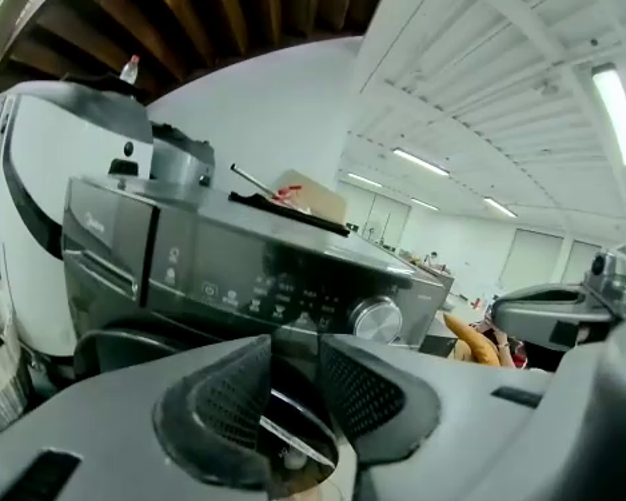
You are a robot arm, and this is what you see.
What depth does the camera see the spot at pixel (358, 78) at? Measure in feet. Use a full sentence.
=> Looking through the camera, the spot at pixel (358, 78) is about 5.6 feet away.
Can you tell how far the spot at pixel (240, 124) is from the camera? Measure in feet. Use a full sentence.
=> The camera sees the spot at pixel (240, 124) at a depth of 4.5 feet.
I'd like the distance from the camera to the spot at pixel (198, 84). Measure in feet. Use a full sentence.
=> The camera sees the spot at pixel (198, 84) at a depth of 3.9 feet.
which is nearer, the spot at pixel (251, 237) or the spot at pixel (474, 215)
Use a full sentence.
=> The spot at pixel (251, 237) and the spot at pixel (474, 215) differ in depth, and the closer of them is the spot at pixel (251, 237).
